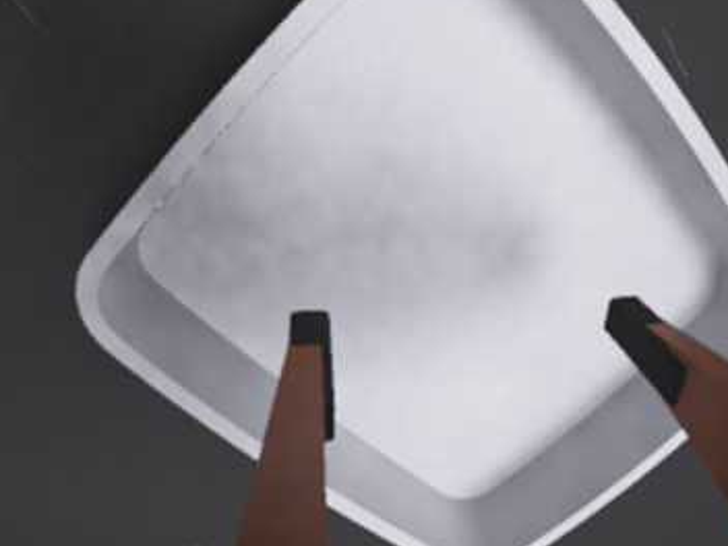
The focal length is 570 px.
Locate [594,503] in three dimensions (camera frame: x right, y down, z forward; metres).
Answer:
(0.075, 0.076, 0.164)

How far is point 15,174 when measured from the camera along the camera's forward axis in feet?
0.47

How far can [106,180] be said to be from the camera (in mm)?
147

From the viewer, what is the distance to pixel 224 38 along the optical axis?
0.13 meters

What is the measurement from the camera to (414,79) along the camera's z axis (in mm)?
139

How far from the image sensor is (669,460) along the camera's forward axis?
0.21 m

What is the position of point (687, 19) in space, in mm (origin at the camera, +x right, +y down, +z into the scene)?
(99, -72, 138)

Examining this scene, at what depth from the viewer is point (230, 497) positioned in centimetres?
20.0

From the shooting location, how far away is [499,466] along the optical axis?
197mm

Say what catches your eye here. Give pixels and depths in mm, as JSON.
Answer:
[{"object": "tray", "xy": [443, 234], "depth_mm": 157}]

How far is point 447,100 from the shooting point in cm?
14.2
